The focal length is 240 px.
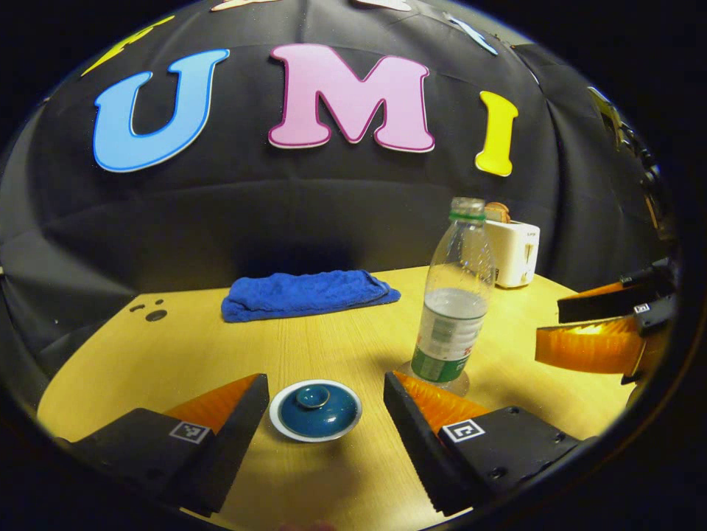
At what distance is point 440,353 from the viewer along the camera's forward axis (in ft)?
0.637

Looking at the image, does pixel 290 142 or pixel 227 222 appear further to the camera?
pixel 227 222

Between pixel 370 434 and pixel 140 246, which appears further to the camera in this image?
pixel 140 246

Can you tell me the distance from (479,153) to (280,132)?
0.497 metres

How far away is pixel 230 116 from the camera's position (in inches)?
12.70

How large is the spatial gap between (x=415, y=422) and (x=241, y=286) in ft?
1.629

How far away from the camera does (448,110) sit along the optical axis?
0.429 meters

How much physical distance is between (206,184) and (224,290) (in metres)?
0.293

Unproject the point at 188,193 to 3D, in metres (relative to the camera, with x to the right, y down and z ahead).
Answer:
(-0.322, -0.168, 0.374)

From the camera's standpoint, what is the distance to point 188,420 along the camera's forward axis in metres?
0.066

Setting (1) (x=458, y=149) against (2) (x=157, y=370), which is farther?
(1) (x=458, y=149)

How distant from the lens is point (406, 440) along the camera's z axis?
0.287 ft

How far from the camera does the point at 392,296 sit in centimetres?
48.1

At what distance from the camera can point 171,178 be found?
1.110 feet

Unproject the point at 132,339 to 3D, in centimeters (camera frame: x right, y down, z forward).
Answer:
(-40.2, 15.7, 27.7)

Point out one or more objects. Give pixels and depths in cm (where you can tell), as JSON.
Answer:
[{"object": "table", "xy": [157, 361], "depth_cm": 24.3}, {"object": "lidded teacup", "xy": [315, 410]}]

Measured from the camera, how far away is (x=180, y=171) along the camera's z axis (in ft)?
1.113

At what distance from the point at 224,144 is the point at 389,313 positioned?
0.483 m
